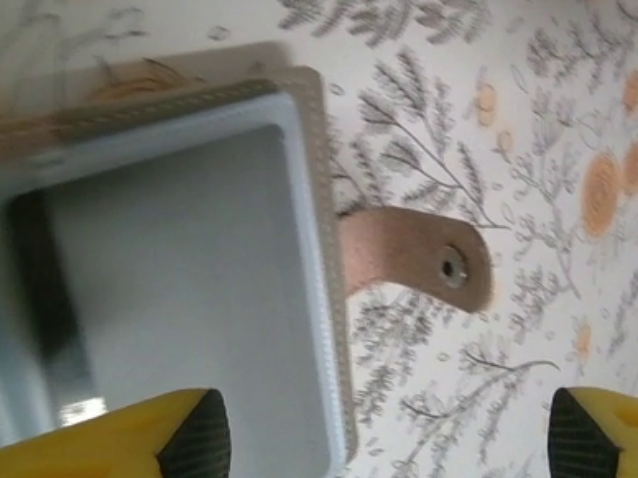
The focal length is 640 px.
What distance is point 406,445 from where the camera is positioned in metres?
0.203

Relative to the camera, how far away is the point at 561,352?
273mm

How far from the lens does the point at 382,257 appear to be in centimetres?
17.3

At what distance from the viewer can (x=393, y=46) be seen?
6.64 inches

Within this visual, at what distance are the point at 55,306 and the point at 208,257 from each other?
0.029 meters

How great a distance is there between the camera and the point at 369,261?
17.4 centimetres

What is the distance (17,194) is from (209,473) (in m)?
0.051

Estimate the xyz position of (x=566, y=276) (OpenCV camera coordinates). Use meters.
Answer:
(0.105, 0.016, 0.265)

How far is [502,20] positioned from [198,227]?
134 mm

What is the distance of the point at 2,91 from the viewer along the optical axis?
0.107 metres

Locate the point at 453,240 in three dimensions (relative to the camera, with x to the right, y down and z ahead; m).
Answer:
(0.031, 0.000, 0.147)

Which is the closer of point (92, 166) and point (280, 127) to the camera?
point (92, 166)

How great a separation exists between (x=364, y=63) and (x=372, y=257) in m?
0.052

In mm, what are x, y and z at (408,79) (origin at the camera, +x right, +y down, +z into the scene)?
(25, -45, 175)

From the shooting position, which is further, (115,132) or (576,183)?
(576,183)

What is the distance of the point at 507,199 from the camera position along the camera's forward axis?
222mm

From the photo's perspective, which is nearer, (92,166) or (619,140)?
(92,166)

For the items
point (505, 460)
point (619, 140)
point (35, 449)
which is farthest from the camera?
point (619, 140)

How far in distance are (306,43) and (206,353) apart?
7.3 cm

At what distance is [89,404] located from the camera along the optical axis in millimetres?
116

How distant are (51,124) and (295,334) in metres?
0.068

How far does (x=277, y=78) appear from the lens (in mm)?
144

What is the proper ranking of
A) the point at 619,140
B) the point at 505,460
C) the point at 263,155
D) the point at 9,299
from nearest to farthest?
the point at 9,299
the point at 263,155
the point at 505,460
the point at 619,140
